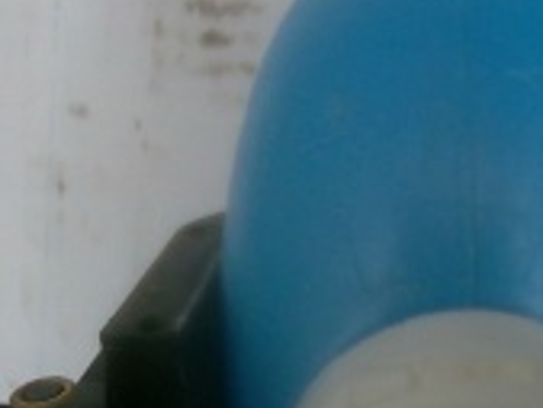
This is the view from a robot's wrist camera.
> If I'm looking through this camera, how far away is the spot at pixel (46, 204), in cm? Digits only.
29.5
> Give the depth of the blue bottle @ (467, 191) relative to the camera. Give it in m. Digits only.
0.072
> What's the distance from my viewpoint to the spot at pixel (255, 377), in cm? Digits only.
7.9
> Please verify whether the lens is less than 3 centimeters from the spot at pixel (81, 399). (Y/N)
N
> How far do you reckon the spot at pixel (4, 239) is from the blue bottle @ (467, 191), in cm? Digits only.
26.4
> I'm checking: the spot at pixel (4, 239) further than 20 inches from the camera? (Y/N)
N
